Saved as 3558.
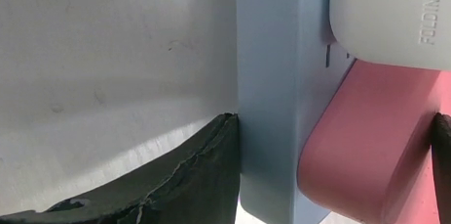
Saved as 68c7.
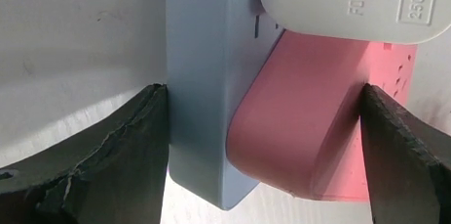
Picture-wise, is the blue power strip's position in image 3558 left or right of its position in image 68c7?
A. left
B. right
B
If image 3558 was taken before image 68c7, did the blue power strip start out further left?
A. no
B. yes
A
